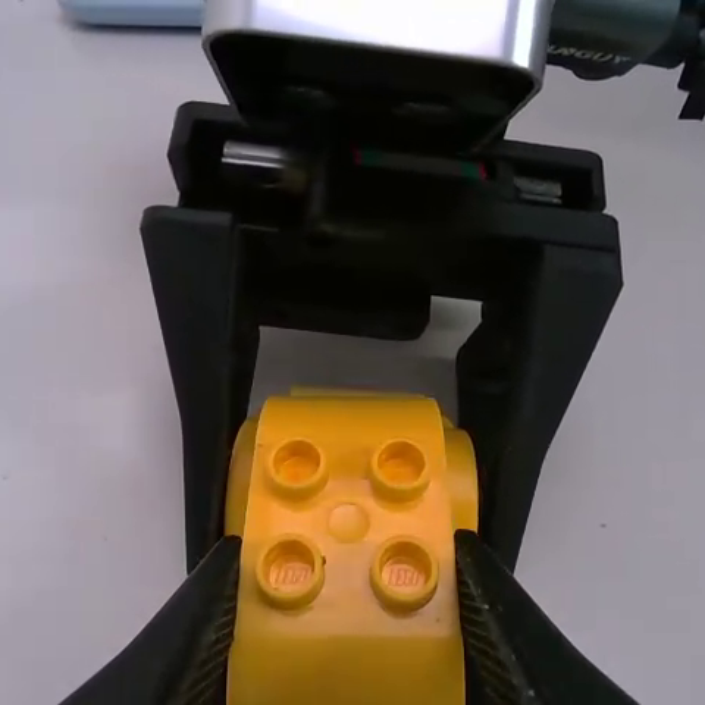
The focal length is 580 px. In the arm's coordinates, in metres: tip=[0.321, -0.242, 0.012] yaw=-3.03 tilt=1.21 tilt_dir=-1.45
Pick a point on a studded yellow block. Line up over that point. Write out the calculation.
Studded yellow block: pixel (348, 523)
Where the gripper would land: (353, 566)
Offset right in the picture ≈ -0.001 m
Offset up in the picture ≈ 0.001 m
Picture right, in the arm's axes = (cos(yaw), sin(yaw)) = (cos(-3.03), sin(-3.03)) = (-0.994, -0.111)
Picture up, in the arm's axes = (-sin(yaw), cos(yaw)) = (0.111, -0.994)
Move = offset right × picture right + offset up × picture up = -0.001 × (-0.994, -0.111) + 0.001 × (0.111, -0.994) = (0.001, -0.001) m
Goal = tip + move = (0.321, -0.242) + (0.001, -0.001) = (0.322, -0.243) m
Length of the move = √(0.001² + (-0.001)²) = 0.001 m
Already lined up (within 0.02 m)? 0.001 < 0.02, so yes
